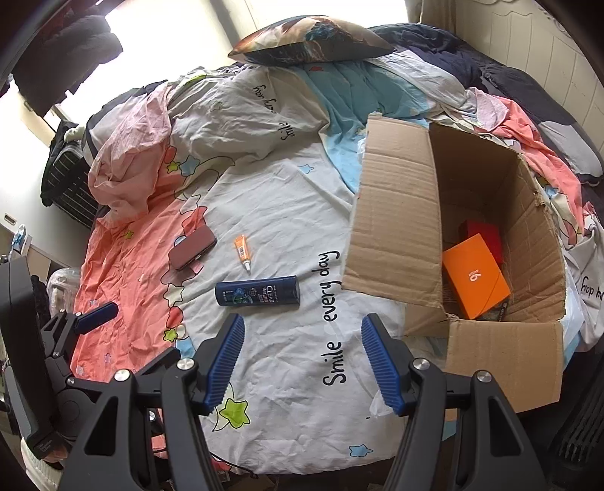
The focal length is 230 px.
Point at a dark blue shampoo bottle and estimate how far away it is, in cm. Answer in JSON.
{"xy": [258, 291], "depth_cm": 34.1}
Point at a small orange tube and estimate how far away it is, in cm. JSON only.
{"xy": [241, 249], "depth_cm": 40.9}
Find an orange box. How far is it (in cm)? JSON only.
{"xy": [474, 280], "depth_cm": 24.3}
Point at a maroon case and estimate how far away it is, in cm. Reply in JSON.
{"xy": [191, 247], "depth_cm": 42.8}
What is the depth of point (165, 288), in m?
0.423
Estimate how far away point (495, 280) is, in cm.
23.0
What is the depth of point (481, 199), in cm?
31.0
